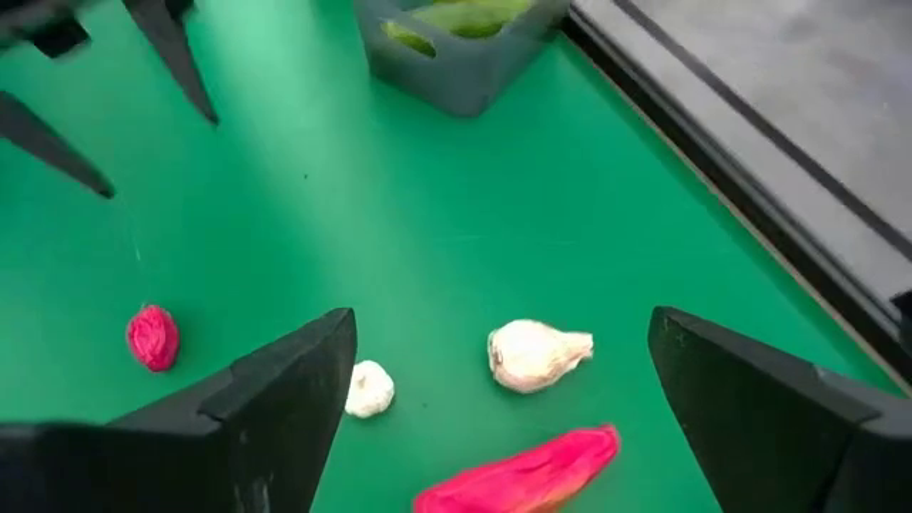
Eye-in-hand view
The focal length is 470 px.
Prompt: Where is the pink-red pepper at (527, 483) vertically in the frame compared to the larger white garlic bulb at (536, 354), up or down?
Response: down

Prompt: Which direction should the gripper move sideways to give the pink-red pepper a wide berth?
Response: left

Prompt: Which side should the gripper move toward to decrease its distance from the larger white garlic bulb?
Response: right

